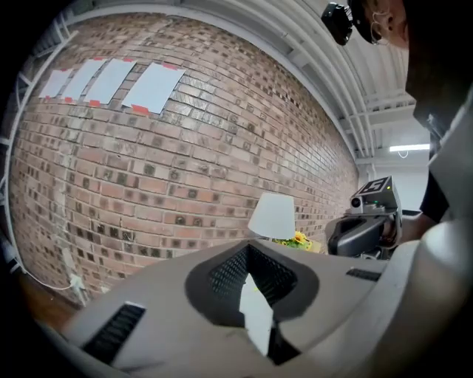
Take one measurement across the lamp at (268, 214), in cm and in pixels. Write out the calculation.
Actual size ≈ 17.0 cm
Opposite edges: (253, 213), (294, 218)
Size in pixels = √((294 − 253)² + (218 − 213)²) = 41 px
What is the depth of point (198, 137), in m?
0.463
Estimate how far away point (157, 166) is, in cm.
38.6
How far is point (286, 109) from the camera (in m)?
0.742
